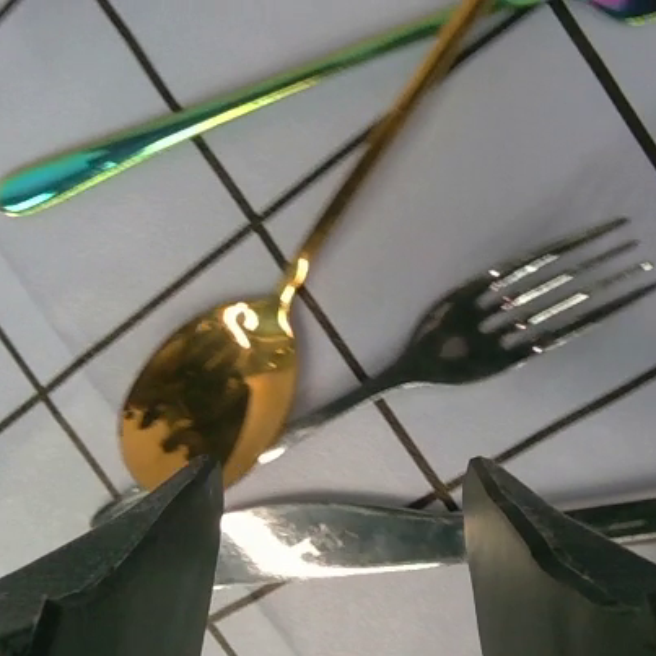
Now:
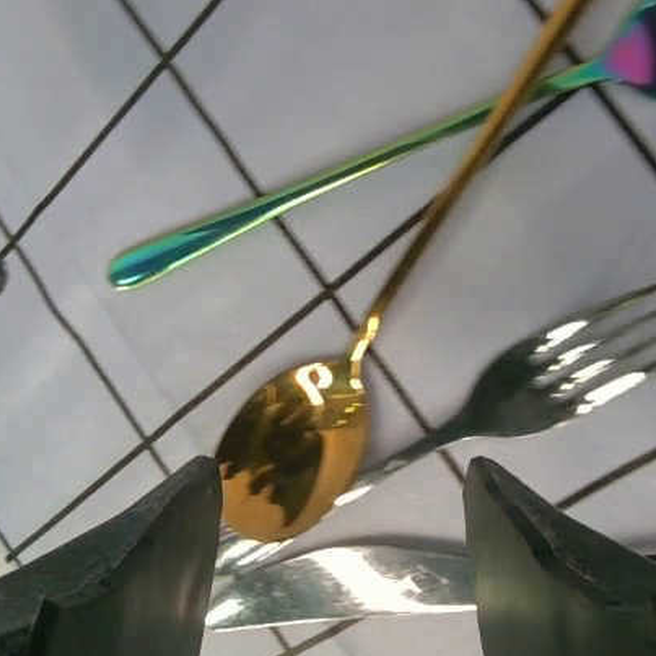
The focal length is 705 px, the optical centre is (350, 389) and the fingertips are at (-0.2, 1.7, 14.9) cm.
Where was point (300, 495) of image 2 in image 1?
[221, 450]
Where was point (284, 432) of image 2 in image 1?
[204, 380]
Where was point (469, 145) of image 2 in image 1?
[419, 61]
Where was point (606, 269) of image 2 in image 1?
[560, 202]
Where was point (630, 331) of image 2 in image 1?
[586, 271]
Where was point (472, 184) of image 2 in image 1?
[420, 106]
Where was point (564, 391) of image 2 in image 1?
[512, 336]
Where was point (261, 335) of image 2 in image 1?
[177, 271]
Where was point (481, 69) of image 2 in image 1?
out of view
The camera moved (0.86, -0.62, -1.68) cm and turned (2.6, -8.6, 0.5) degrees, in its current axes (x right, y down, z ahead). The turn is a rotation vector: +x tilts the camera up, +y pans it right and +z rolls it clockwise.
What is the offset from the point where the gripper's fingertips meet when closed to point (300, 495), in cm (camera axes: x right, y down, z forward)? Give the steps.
Same point in image 1: (221, 450)
Lens distortion: small
With the camera's turn undone = (221, 450) rotated by (-2.6, 8.6, -0.5) degrees = (329, 482)
Shift in x = 329 − 300 = 29 px
Pixels from centre = 329 − 350 = -21 px
Depth = (focal length × move right − pixels from centre × move ahead) / shift = (705 × 0.86 − (-21) × (-1.68)) / 29 = (606.3 − 35.28) / 29 = 571.02 / 29 = 19.7 cm
Right of the camera = (x − centre x) × depth / focal length = (300 − 350) × 19.7 / 705 = -1.4 cm
Down from the camera = (y − centre y) × depth / focal length = (495 − 389) × 19.7 / 705 = 3.0 cm
Offset = (right, down, depth) − fingertips = (-1.4, 3.0, 19.7) − (-0.2, 1.7, 14.9) = (-1.2, 1.3, 4.8) cm
Between the fingers? no
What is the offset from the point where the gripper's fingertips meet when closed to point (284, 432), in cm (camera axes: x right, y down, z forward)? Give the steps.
Same point in image 1: (204, 380)
Lens distortion: small
With the camera's turn undone = (204, 380) rotated by (-2.6, 8.6, -0.5) degrees = (312, 413)
Shift in x = 312 − 284 = 28 px
Pixels from centre = 312 − 350 = -38 px
Depth = (focal length × move right − pixels from centre × move ahead) / shift = (705 × 0.86 − (-38) × (-1.68)) / 28 = (606.3 − 63.84) / 28 = 542.46 / 28 = 19.4 cm
Right of the camera = (x − centre x) × depth / focal length = (284 − 350) × 19.4 / 705 = -1.8 cm
Down from the camera = (y − centre y) × depth / focal length = (432 − 389) × 19.4 / 705 = 1.2 cm
Offset = (right, down, depth) − fingertips = (-1.8, 1.2, 19.4) − (-0.2, 1.7, 14.9) = (-1.6, -0.5, 4.5) cm
Between the fingers? no
